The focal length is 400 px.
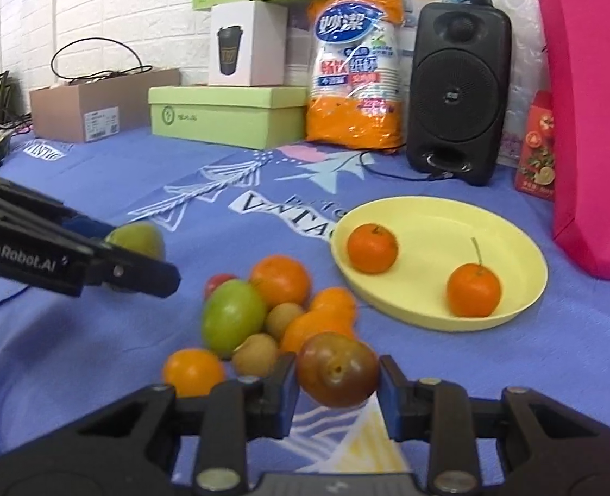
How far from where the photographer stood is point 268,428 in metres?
0.095

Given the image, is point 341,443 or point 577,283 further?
point 577,283

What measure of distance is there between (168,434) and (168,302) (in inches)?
8.65

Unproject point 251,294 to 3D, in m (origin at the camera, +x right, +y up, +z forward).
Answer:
(-0.032, -0.027, 0.240)

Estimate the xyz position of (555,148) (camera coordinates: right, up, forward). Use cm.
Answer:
(27.2, 11.3, 37.1)

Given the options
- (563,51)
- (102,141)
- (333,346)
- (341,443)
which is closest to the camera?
(333,346)

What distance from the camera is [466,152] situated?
1.538 feet

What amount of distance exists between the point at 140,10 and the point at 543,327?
1.032 meters

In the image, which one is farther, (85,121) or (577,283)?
(85,121)

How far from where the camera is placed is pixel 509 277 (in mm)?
308

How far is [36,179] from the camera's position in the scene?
1.758 feet

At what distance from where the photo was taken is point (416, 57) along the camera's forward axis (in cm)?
46.1

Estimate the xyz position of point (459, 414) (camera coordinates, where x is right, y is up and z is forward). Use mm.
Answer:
(33, -36, 77)

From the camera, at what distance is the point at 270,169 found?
1.706 ft

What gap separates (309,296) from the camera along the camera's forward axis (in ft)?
0.890

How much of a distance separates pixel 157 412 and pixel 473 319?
0.222 meters

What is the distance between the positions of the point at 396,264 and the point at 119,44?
0.980 m

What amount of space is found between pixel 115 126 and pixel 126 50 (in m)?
0.323

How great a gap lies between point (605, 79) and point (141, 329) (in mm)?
482

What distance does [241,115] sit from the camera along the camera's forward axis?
0.580 m

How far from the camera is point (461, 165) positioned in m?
0.483

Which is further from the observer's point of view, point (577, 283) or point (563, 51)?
point (563, 51)

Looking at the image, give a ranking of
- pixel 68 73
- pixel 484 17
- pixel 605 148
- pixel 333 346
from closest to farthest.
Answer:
1. pixel 333 346
2. pixel 605 148
3. pixel 484 17
4. pixel 68 73
